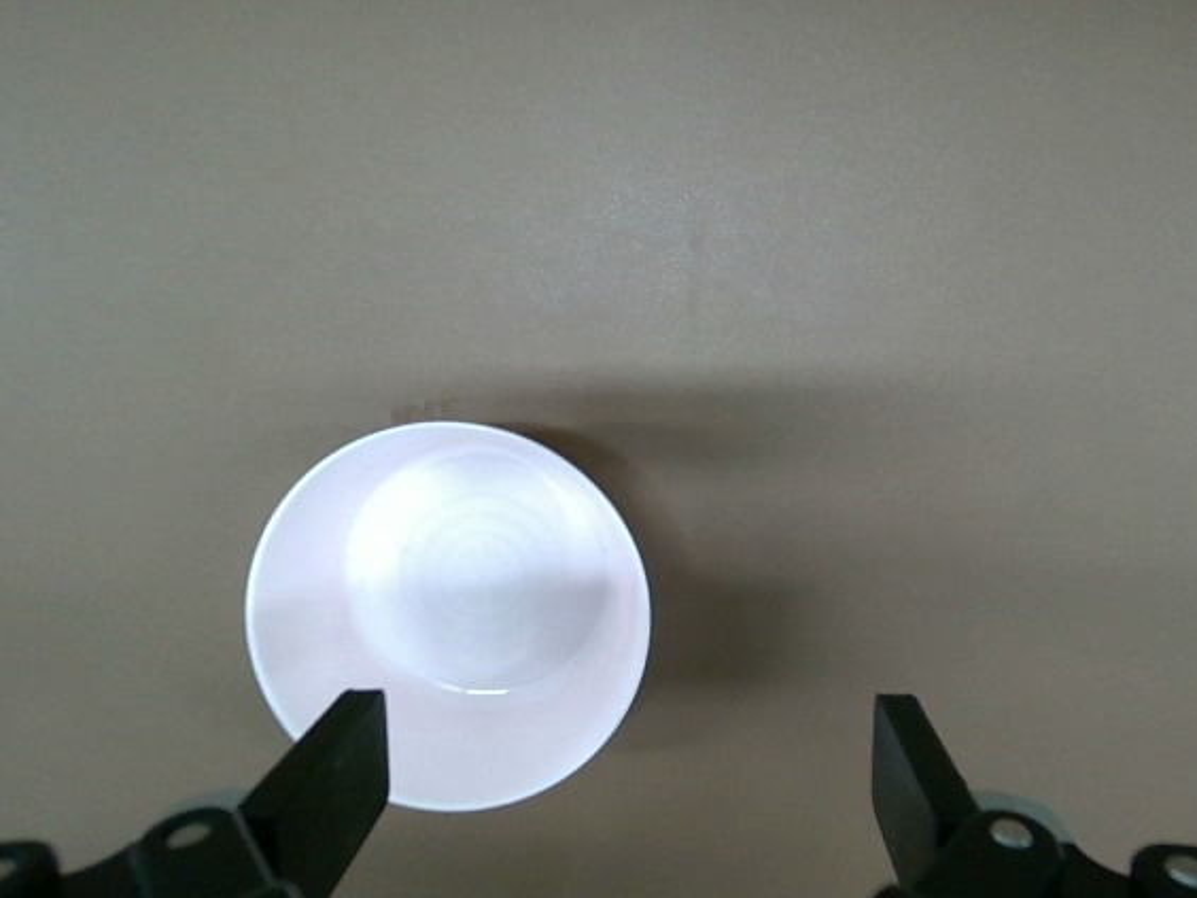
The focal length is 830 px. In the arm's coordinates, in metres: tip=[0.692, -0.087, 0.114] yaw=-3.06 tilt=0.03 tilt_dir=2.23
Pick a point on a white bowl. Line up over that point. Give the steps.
White bowl: pixel (446, 567)
Going straight down, the gripper lands at: (650, 534)
Error right in the picture ≈ -0.072 m
Error up in the picture ≈ -0.009 m
Picture right, in the arm's axes = (cos(yaw), sin(yaw)) = (cos(-3.06), sin(-3.06)) = (-0.997, -0.082)
Picture up, in the arm's axes = (-sin(yaw), cos(yaw)) = (0.082, -0.997)
Move = error right × picture right + error up × picture up = -0.072 × (-0.997, -0.082) + (-0.009) × (0.082, -0.997) = (0.071, 0.015) m
New position = tip + move = (0.692, -0.087) + (0.071, 0.015) = (0.763, -0.072) m
Length of the move = √(0.071² + 0.015²) = 0.073 m
Lined up already (within 0.02 m)? 0.073 ≥ 0.02, so no
